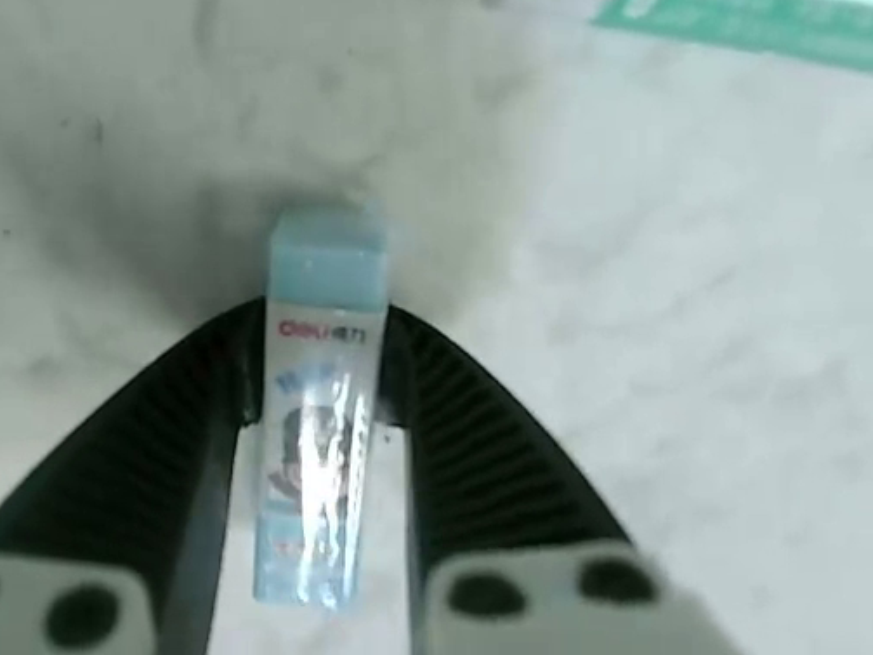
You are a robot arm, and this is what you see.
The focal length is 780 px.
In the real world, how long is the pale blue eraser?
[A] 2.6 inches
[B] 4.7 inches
A
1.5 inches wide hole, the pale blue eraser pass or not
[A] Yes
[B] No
A
